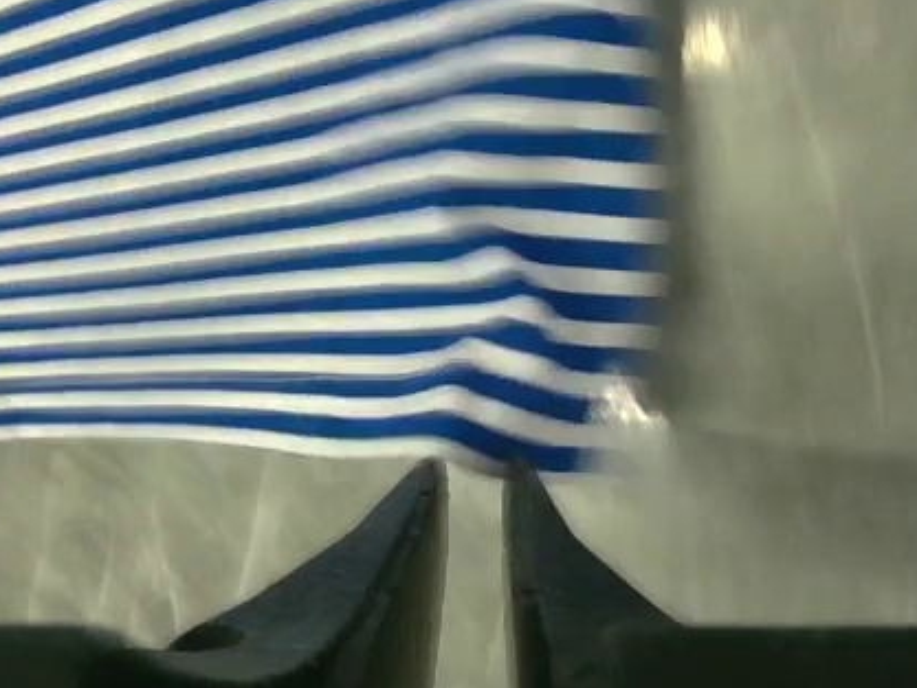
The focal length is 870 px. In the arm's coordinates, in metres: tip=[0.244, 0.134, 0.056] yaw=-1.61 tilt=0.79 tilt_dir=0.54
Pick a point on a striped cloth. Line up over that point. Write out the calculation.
Striped cloth: at (253, 146)
Going straight down, the gripper lands at: (577, 416)
Offset right in the image ≈ -0.086 m
Offset up in the image ≈ 0.057 m
Image right, in the arm's axes = (cos(yaw), sin(yaw)) = (cos(-1.61), sin(-1.61)) = (-0.039, -0.999)
Image up, in the arm's axes = (-sin(yaw), cos(yaw)) = (0.999, -0.039)
Move = offset right * image right + offset up * image up = -0.086 * (-0.039, -0.999) + 0.057 * (0.999, -0.039) = (0.060, 0.084) m
Goal = tip + move = (0.244, 0.134) + (0.060, 0.084) = (0.304, 0.218) m
Length of the move = sqrt(0.060^2 + 0.084^2) = 0.103 m
Lined up already (within 0.02 m)? 0.103 >= 0.02, so no
